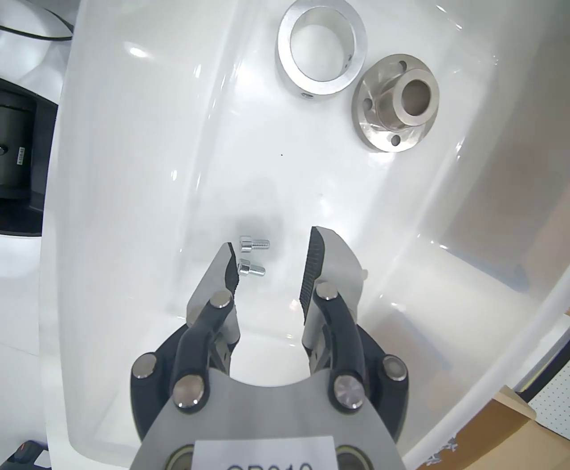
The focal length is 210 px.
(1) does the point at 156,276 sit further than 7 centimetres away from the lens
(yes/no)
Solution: Yes
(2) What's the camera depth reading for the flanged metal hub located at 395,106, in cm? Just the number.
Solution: 11.6
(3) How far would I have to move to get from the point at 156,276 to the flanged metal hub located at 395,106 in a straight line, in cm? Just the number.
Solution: 20.1
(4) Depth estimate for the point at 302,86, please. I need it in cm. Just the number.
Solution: 12.7
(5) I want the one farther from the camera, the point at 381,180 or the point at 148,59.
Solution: point at 381,180
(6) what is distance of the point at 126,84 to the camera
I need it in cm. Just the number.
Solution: 12.5
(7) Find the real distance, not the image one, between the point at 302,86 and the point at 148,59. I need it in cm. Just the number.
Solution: 9.4
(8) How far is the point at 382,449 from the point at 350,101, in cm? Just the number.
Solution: 16.7
